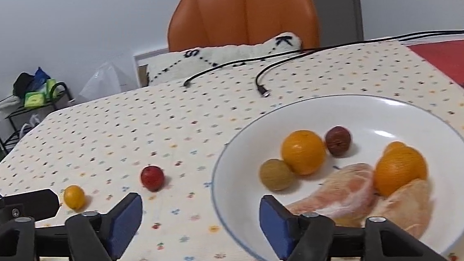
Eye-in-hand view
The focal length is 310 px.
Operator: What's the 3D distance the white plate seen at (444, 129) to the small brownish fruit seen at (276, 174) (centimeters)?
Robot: 15.5 cm
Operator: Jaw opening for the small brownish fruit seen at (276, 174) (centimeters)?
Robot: 2.5 cm
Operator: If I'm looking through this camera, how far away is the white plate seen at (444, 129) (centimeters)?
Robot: 20.1 cm
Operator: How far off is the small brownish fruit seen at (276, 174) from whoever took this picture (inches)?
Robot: 9.4 in
